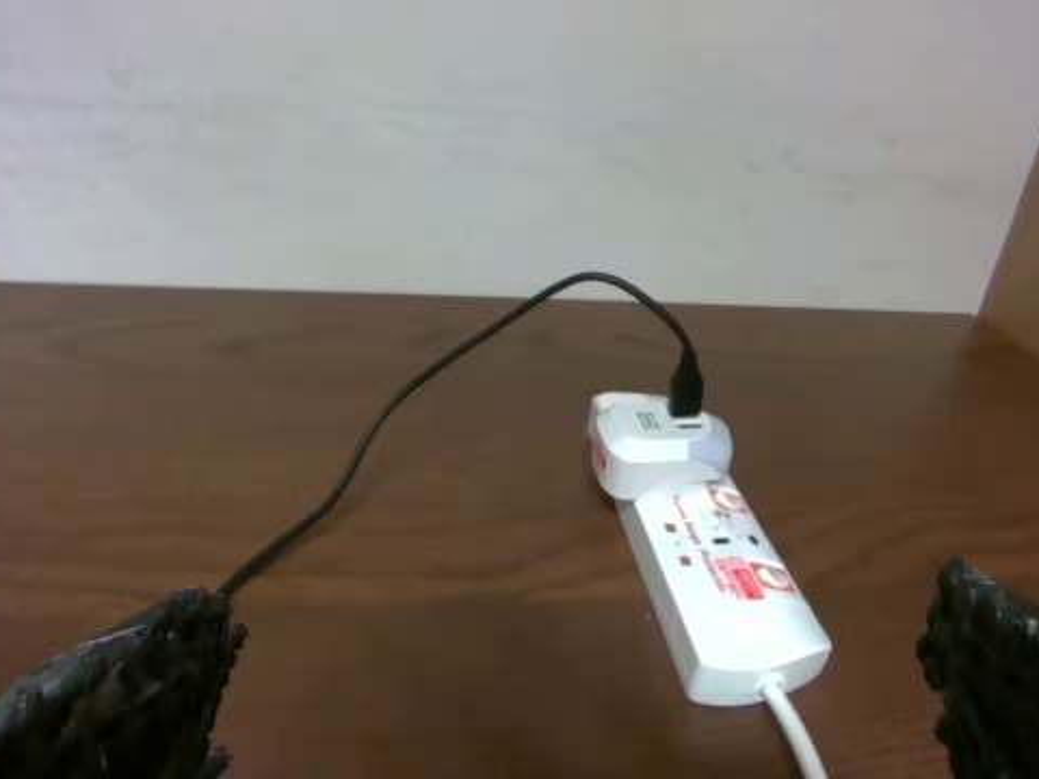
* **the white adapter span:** 0.159 m
